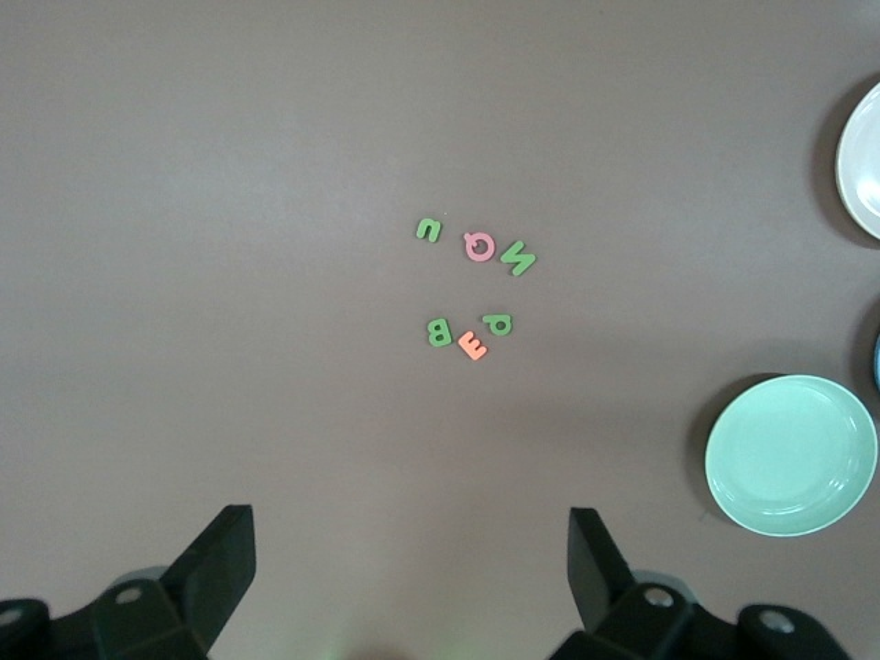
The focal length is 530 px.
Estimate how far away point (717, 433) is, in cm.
63.2
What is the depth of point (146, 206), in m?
0.62
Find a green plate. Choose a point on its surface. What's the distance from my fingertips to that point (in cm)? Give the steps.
Where the fingertips would meet: pixel (410, 537), depth ≈ 16.4 cm
Green plate: pixel (792, 446), depth ≈ 63.9 cm
Ahead = object depth - fingertip depth = 63.9 - 16.4 = 47.5 cm
Right of the fingertips ≈ 43.2 cm
Down from the fingertips ≈ 7.1 cm
Distance = √(ahead² + right² + down²) = √(47.5² + 43.2² + 7.1²) = 64.6 cm
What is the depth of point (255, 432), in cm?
65.9
